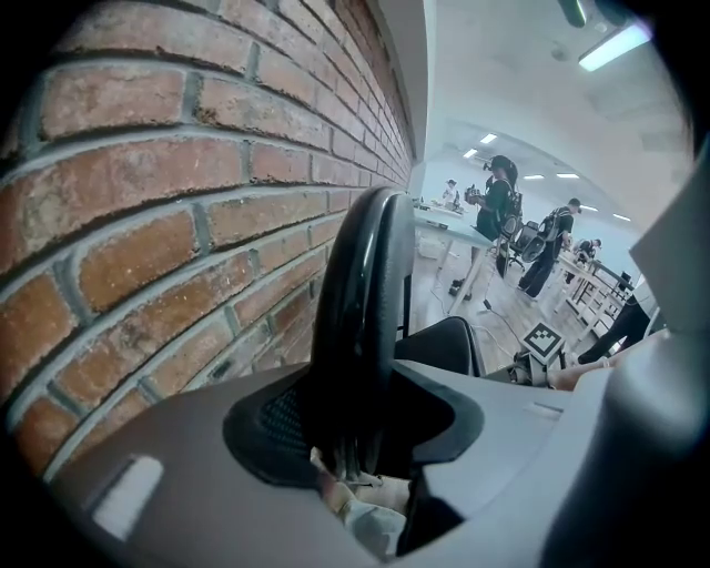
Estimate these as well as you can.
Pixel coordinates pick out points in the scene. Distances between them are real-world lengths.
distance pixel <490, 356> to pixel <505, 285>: 74.4 in
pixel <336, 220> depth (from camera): 15.1 in
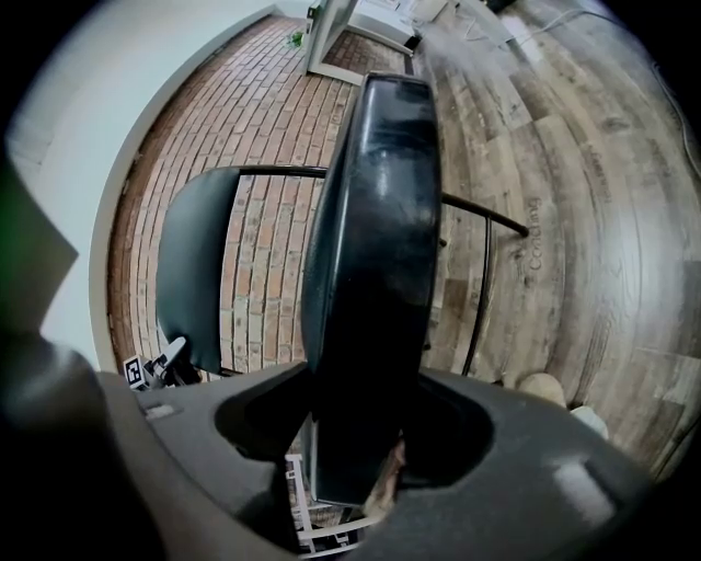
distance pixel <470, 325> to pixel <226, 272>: 34.3 in
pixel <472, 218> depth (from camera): 19.7 in
